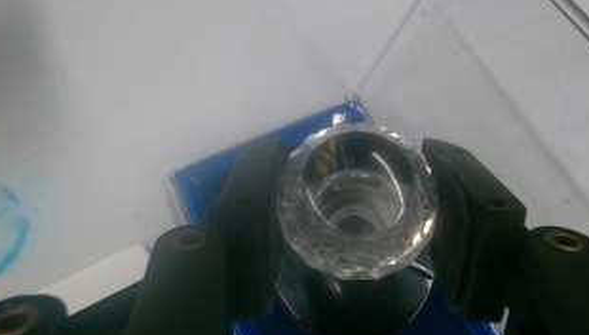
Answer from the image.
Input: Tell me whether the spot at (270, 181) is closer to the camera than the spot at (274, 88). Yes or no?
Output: Yes.
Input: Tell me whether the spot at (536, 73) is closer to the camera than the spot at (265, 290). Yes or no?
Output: No.
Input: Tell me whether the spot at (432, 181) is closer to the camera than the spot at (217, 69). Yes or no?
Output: Yes.
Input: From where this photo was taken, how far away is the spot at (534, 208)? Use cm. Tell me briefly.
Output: Approximately 17.6 centimetres.
